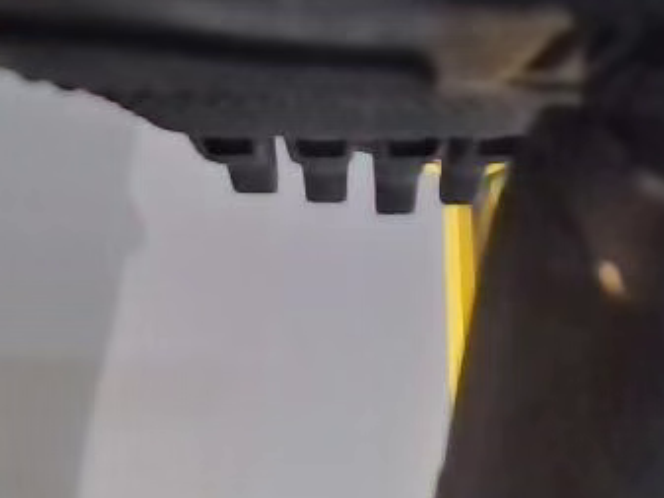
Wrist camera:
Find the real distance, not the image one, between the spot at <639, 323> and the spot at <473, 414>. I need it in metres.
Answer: 0.021 m
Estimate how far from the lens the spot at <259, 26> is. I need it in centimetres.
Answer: 5.6 cm
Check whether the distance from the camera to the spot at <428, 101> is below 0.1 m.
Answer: Yes
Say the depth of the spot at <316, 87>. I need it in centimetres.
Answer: 6.4 cm
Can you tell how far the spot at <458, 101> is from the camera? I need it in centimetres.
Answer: 6.2 cm
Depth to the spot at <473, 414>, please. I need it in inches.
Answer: 2.4 in
